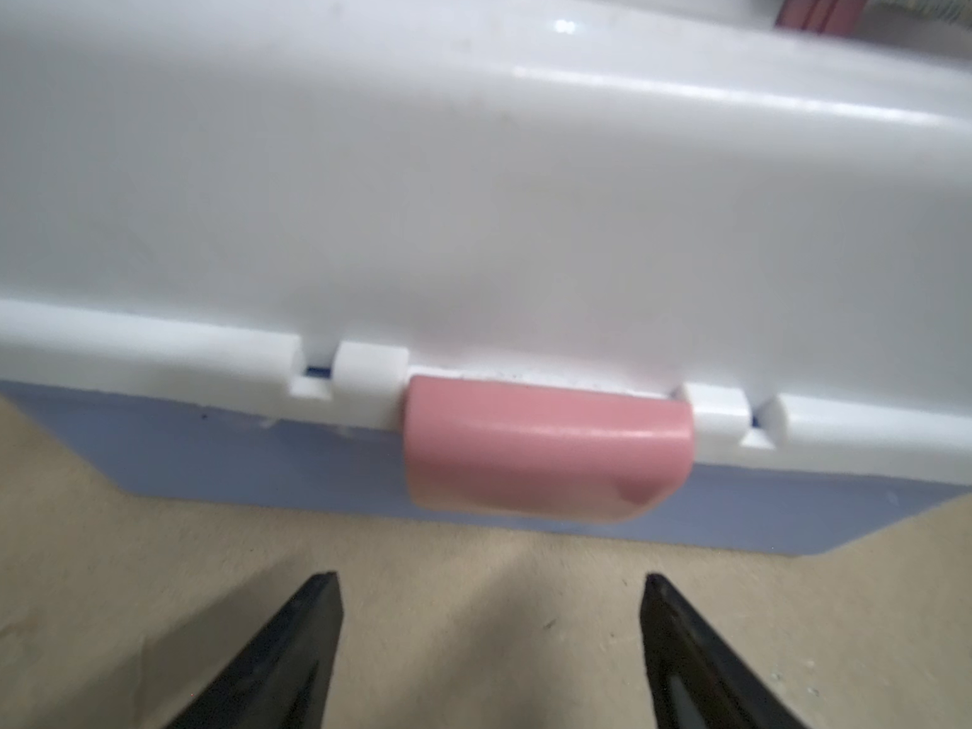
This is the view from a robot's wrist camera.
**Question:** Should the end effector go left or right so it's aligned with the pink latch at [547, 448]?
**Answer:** Right, judging by the image.

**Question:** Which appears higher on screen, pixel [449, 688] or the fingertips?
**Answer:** In the picture, the fingertips appear higher than pixel [449, 688].

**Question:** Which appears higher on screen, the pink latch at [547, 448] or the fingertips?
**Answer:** The pink latch at [547, 448] is higher in the 2D image.

